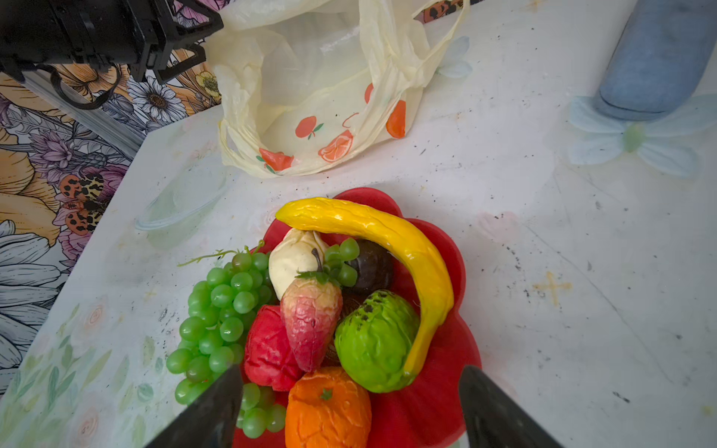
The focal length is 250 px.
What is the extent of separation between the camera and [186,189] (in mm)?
502

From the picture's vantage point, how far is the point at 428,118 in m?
0.332

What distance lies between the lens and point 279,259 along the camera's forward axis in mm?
243

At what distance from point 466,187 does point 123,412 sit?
50.5cm

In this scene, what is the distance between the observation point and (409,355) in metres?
0.175

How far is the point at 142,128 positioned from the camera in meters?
0.695

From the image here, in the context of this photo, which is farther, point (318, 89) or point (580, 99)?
point (318, 89)

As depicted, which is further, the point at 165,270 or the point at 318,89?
the point at 318,89

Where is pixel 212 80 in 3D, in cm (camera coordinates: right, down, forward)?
(-30.6, -32.4, 55.4)

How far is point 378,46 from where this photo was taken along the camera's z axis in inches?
12.08

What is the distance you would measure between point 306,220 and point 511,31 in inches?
14.39

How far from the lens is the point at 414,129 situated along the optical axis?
33.4 cm

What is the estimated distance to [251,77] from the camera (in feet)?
1.243

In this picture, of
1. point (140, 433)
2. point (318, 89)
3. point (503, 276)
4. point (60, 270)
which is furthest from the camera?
point (60, 270)

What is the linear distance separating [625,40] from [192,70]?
0.689 m

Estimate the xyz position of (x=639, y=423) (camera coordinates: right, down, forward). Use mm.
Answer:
(186, 111, 161)

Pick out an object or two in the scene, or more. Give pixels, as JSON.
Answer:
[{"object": "clear shallow dish", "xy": [182, 202]}]

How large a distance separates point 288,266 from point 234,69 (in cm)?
31.5
